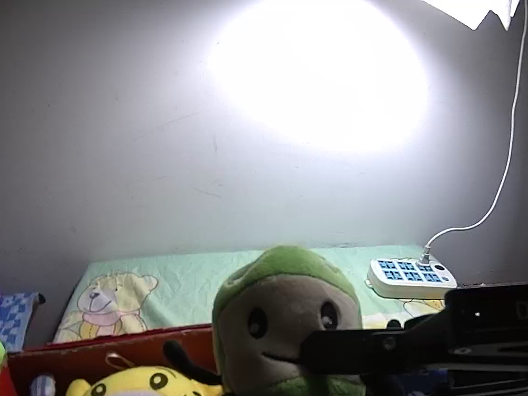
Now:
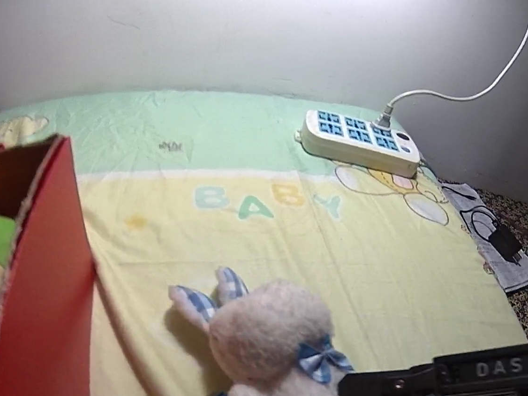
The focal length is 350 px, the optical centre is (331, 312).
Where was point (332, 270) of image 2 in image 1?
hidden
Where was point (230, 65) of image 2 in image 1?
[297, 226]
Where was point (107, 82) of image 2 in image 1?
[196, 243]
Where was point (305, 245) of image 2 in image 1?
hidden
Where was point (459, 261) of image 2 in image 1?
hidden
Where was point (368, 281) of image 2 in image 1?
hidden
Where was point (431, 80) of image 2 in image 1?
[443, 210]
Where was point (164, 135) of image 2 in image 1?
hidden
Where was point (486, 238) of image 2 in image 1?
hidden
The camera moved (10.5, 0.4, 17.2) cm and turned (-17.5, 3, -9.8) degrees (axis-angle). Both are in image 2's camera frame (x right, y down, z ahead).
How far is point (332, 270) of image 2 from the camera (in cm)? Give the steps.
In image 1: hidden, so can't triangulate
Depth by eye ~ 30.2 cm
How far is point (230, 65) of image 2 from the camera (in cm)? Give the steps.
In image 1: (297, 226)
Lens distortion: too large to triangulate
Depth by eye ~ 43.6 cm
